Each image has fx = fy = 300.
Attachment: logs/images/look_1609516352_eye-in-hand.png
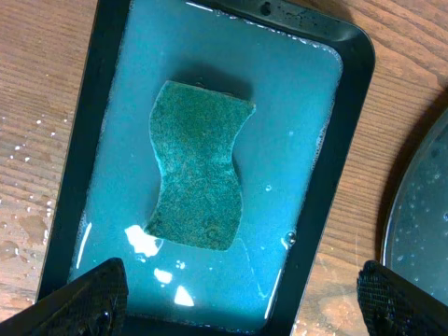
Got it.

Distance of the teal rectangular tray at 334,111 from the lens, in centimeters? ~24.3 centimetres
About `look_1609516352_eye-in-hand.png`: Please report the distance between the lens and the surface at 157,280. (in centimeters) ~26.0 centimetres
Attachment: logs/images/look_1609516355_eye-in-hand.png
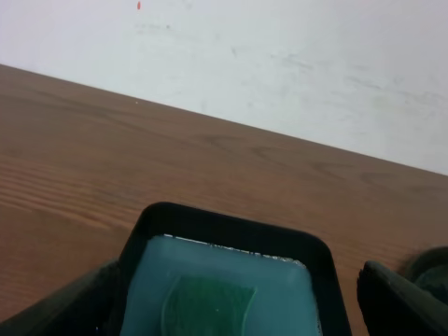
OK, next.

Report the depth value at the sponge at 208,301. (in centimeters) ~26.0 centimetres
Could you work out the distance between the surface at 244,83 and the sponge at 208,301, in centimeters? ~41.0 centimetres
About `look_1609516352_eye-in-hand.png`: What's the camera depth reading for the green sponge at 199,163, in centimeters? ~22.2 centimetres
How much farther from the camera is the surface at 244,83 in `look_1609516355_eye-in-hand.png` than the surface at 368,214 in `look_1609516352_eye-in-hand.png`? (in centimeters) 29.3 centimetres
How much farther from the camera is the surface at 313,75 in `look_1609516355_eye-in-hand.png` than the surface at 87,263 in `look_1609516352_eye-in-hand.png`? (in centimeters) 29.3 centimetres
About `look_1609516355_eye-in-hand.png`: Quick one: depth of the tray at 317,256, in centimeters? ~30.2 centimetres
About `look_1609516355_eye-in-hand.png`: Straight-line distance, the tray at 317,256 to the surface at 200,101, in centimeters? ~38.5 centimetres
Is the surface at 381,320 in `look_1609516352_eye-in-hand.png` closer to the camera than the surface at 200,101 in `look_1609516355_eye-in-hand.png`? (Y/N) Y
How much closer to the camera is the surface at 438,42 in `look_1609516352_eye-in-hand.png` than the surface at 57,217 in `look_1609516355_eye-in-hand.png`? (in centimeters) 6.2 centimetres
